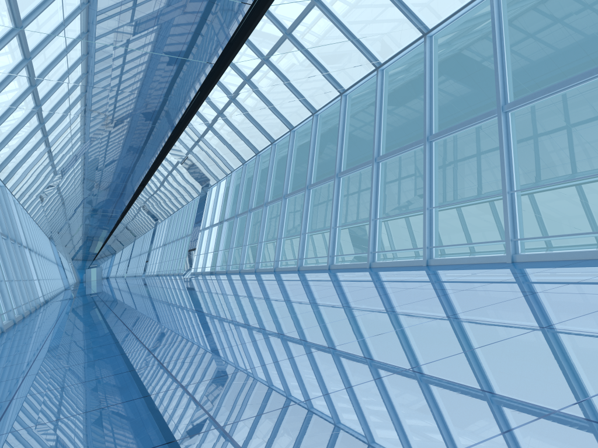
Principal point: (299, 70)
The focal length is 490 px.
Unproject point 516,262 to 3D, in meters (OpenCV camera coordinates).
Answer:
(3.02, 2.67, 6.86)

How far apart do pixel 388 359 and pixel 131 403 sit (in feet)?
4.90

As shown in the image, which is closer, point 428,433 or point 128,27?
point 428,433

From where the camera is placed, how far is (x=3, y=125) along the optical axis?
37.1 feet

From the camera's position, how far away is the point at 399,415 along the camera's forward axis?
2.00 meters

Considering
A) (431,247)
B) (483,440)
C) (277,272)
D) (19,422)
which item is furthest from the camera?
(277,272)

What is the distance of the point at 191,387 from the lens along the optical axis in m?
2.98

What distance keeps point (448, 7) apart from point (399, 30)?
3.24 ft

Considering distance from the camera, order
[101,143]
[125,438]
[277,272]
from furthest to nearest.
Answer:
[277,272]
[101,143]
[125,438]

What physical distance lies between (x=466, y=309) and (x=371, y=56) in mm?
7164

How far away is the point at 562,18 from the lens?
185 feet

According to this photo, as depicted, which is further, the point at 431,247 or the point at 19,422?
the point at 431,247

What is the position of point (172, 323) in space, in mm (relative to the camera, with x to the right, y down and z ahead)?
(-1612, 3234, 6304)

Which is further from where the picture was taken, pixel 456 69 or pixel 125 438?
pixel 456 69

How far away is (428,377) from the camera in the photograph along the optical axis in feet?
7.93

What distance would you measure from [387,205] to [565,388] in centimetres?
3867

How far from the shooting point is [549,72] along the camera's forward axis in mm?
54314

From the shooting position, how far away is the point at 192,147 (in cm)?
1397

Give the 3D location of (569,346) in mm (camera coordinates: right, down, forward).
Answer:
(1398, 1427, 2553)

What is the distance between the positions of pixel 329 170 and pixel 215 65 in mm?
30319

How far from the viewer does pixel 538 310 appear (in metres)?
3.52

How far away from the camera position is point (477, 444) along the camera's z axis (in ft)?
5.35

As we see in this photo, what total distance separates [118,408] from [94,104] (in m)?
7.72
